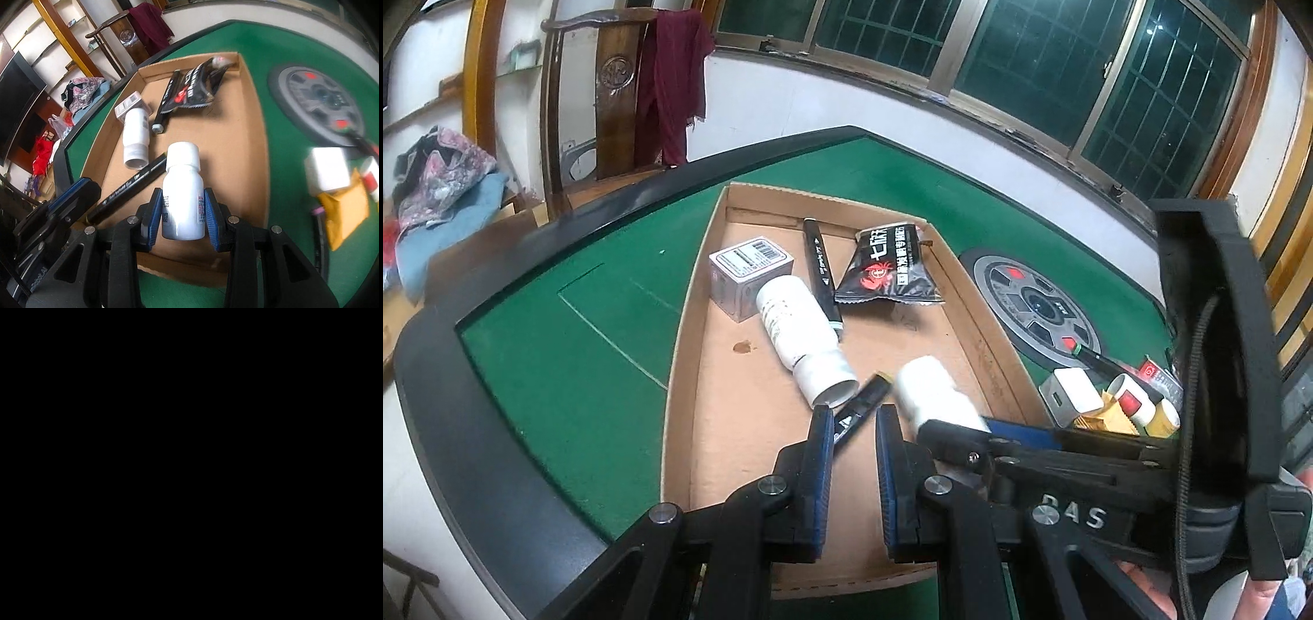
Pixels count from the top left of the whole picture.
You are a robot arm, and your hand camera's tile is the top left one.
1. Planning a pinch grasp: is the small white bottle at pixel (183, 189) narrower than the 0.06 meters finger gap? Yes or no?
yes
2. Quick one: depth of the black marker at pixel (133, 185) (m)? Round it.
around 0.15 meters
